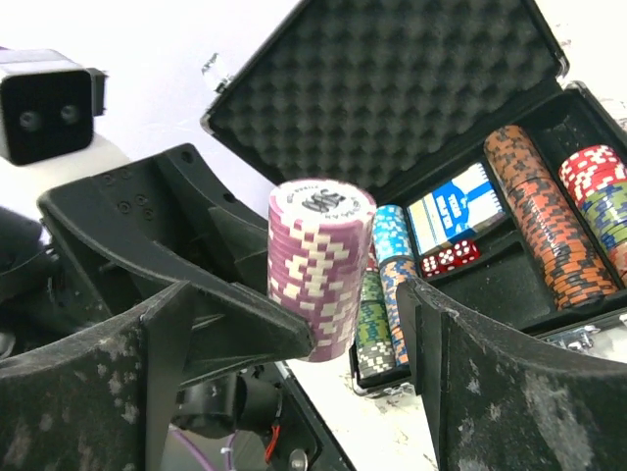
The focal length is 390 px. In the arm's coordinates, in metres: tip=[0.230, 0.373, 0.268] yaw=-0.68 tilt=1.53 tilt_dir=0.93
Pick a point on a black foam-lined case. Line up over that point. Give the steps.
Black foam-lined case: pixel (379, 95)
Where the gripper would land: (301, 288)
Offset right in the picture ≈ -0.013 m (as if seen from straight overhead; perspective puts the point's pixel right of the landing spot)
Offset up in the picture ≈ 0.266 m
Picture right, in the arm's axes = (cos(yaw), sin(yaw)) = (cos(-0.68), sin(-0.68)) = (0.778, -0.629)
Picture up, in the arm's axes = (-sin(yaw), cos(yaw)) = (0.629, 0.778)
Move = offset right * picture right + offset up * picture up = -0.013 * (0.778, -0.629) + 0.266 * (0.629, 0.778) = (0.157, 0.215) m
New position = tip + move = (0.230, 0.373) + (0.157, 0.215) = (0.387, 0.588) m
Distance to move = sqrt(0.157^2 + 0.215^2) = 0.266 m
Lined up to begin with (within 0.02 m)? 0.266 >= 0.02, so no
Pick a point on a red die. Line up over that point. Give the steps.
Red die: pixel (466, 252)
Where the gripper would land: (301, 288)
Offset right in the picture ≈ -0.011 m (as if seen from straight overhead; perspective puts the point's pixel right of the landing spot)
Offset up in the picture ≈ 0.128 m
Picture right, in the arm's axes = (cos(yaw), sin(yaw)) = (cos(-0.68), sin(-0.68)) = (0.778, -0.629)
Picture up, in the arm's axes = (-sin(yaw), cos(yaw)) = (0.629, 0.778)
Move = offset right * picture right + offset up * picture up = -0.011 * (0.778, -0.629) + 0.128 * (0.629, 0.778) = (0.072, 0.107) m
New position = tip + move = (0.230, 0.373) + (0.072, 0.107) = (0.302, 0.480) m
Distance to move = sqrt(0.072^2 + 0.107^2) = 0.129 m
Lined up to begin with (within 0.02 m)? 0.129 >= 0.02, so no
